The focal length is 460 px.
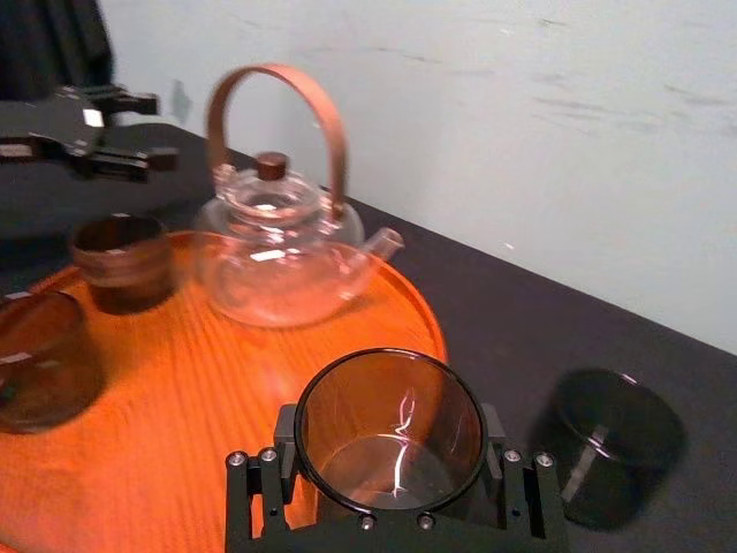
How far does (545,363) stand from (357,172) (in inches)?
13.80

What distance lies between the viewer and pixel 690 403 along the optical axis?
323mm

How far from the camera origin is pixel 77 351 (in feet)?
0.893

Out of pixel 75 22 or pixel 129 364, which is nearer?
pixel 129 364

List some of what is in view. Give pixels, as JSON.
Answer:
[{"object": "glass", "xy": [390, 430]}]

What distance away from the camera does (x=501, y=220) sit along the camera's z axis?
18.87 inches

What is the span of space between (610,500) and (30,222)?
0.591 m

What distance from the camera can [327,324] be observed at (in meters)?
0.371

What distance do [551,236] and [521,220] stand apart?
0.034 m

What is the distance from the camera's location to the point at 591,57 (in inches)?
14.51

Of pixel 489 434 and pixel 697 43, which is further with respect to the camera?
pixel 697 43

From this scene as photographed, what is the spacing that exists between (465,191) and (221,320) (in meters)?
0.289

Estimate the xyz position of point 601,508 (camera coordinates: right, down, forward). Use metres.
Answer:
(0.120, 0.117, 0.233)

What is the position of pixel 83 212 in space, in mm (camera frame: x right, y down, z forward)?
(-335, -83, 523)

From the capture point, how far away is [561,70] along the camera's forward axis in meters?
0.387

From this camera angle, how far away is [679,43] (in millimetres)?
329

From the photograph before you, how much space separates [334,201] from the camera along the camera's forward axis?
325mm

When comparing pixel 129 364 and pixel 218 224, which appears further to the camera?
pixel 218 224
